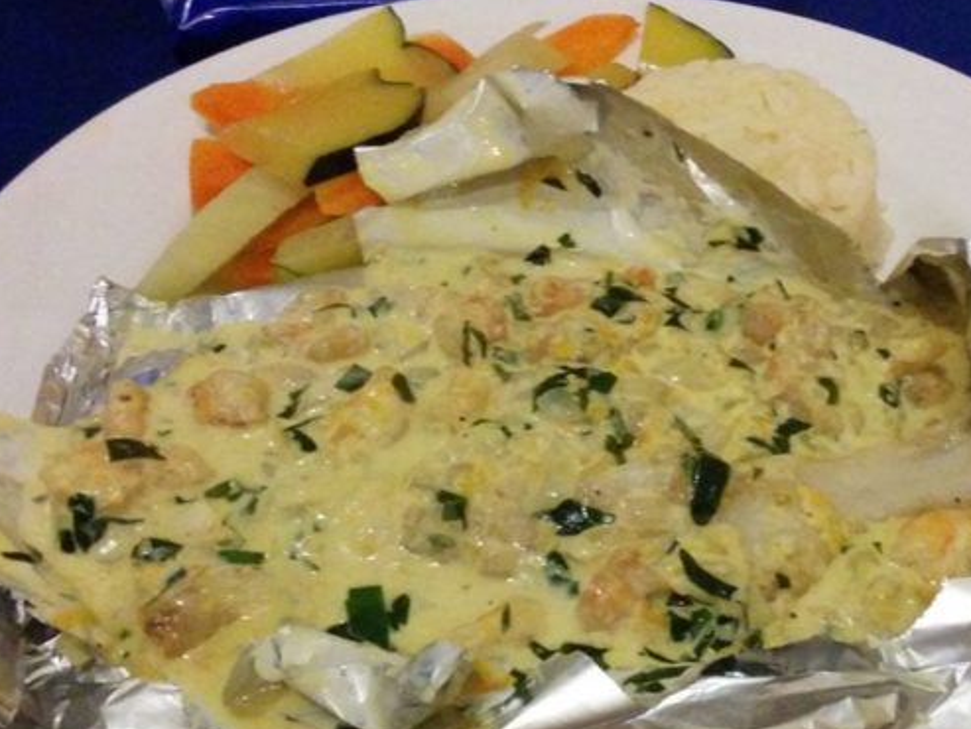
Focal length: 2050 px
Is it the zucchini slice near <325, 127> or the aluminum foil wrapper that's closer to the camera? Looks like the aluminum foil wrapper.
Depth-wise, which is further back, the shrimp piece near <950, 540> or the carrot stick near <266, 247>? It would be the carrot stick.
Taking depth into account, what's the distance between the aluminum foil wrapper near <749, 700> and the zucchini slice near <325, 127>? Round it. It's about 8 inches.
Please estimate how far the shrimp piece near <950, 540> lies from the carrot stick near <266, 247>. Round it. Best guess: 8 inches.
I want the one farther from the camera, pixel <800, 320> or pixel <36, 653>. Pixel <800, 320>, I'd say.
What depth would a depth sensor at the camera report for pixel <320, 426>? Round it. 17 inches, roughly.
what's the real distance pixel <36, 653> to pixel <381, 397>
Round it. The distance is about 4 inches.
